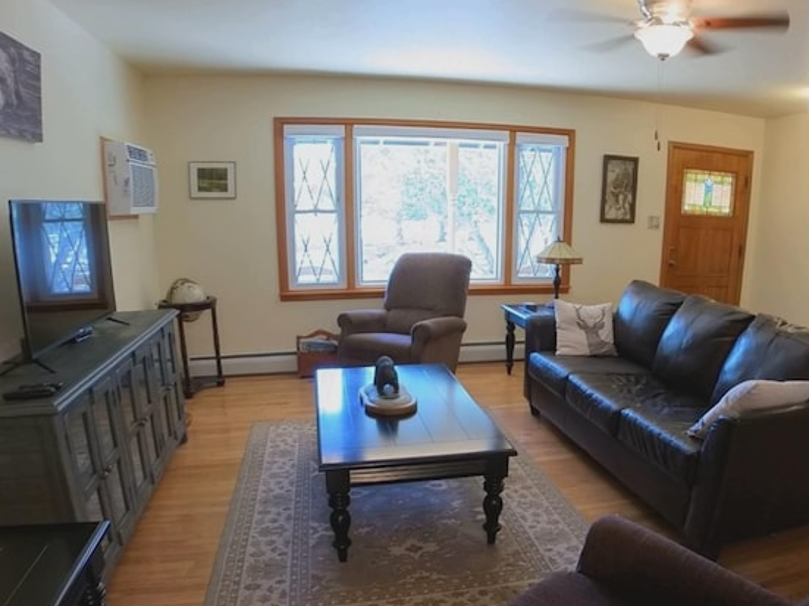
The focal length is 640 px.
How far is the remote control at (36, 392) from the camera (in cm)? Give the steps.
Edge pixels: (2, 395), (61, 387)
True size parallel to the image plane ≈ 19.5 cm
Size in pixels = √((61 - 2)² + (395 - 387)²) = 60 px
Depth = focal length × true size / size in pixels = 640 × 19.5 / 60 = 208.0 cm
